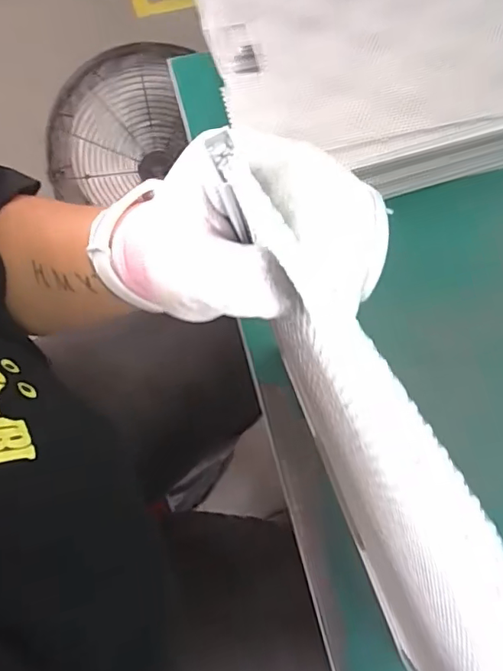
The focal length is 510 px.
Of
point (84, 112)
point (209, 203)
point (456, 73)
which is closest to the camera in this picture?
point (209, 203)

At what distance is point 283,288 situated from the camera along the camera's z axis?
15.5 centimetres

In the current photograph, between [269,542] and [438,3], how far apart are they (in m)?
0.609

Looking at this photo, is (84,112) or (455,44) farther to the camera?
(84,112)

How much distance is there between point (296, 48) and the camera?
470 millimetres

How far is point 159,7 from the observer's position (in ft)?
4.925

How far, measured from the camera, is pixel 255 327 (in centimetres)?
44.6

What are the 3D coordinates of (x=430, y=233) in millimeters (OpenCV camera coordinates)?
(172, -99, 473)

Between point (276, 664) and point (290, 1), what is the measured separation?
651 millimetres

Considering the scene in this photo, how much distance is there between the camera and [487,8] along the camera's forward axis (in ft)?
1.475

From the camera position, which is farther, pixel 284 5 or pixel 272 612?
pixel 272 612

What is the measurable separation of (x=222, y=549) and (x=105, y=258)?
442mm

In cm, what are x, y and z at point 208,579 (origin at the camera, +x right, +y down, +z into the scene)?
(-4.3, 25.1, 57.4)

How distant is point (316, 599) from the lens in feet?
1.414

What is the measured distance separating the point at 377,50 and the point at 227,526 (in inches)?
21.60

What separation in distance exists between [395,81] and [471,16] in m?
0.108

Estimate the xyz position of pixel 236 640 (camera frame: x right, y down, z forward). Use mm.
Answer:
(-12, 288, 533)

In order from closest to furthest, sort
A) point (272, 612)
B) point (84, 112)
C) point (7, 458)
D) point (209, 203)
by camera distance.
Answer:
point (209, 203) → point (7, 458) → point (272, 612) → point (84, 112)

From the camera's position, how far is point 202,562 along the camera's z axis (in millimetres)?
591

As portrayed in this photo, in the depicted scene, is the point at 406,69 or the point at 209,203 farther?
the point at 406,69

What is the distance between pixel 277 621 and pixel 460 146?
499 millimetres

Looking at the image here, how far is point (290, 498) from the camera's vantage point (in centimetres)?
44.2

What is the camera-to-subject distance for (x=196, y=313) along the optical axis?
203 mm
